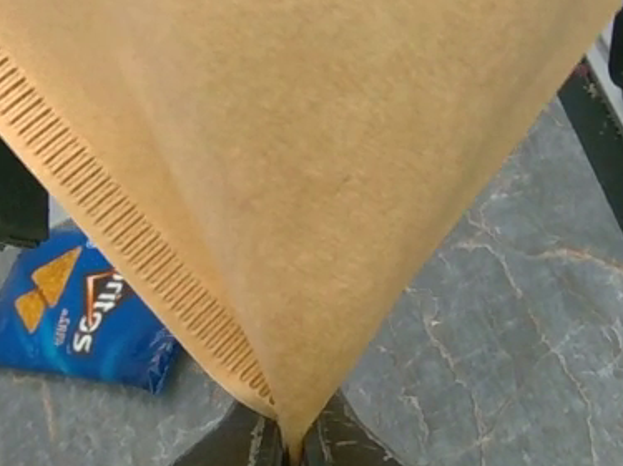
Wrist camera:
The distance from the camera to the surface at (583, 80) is 63.3 cm.
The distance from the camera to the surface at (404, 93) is 10.6 cm.
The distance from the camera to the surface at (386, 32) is 10.3 cm.
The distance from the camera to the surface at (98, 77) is 10.9 cm.
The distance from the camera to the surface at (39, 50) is 11.2 cm.
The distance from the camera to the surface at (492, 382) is 50.9 cm.
